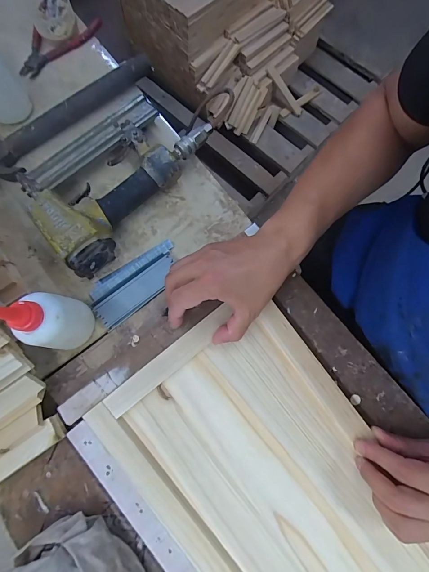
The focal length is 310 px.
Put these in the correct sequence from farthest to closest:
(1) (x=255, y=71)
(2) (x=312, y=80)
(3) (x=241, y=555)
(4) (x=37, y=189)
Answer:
(2) (x=312, y=80) > (1) (x=255, y=71) > (4) (x=37, y=189) > (3) (x=241, y=555)

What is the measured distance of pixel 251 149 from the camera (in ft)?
3.72

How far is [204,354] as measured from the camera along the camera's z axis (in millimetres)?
376

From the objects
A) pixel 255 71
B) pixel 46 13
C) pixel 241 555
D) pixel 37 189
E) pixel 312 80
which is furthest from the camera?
pixel 312 80

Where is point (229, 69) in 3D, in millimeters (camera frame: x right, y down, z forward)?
(49, -717, 1037)

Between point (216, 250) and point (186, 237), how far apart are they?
11.0 centimetres

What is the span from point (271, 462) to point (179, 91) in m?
1.18

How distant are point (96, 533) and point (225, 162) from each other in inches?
41.45

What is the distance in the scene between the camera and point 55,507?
13.86 inches

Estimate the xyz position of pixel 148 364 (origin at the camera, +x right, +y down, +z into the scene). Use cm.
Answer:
(-7.8, 9.3, 36.8)

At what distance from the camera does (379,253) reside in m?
0.42

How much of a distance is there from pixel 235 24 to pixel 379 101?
2.946 ft

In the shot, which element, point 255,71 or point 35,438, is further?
point 255,71

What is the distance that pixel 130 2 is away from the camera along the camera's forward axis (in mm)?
961

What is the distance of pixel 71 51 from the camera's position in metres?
0.48

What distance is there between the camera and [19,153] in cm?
44.1

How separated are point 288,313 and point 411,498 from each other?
0.703 feet

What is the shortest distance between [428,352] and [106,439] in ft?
1.17

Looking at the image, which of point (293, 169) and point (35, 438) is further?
point (293, 169)

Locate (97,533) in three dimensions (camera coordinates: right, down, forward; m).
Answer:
(-0.121, 0.257, 0.324)

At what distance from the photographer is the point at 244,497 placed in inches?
13.71

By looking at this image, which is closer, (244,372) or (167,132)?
(244,372)

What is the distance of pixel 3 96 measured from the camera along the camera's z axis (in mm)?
423
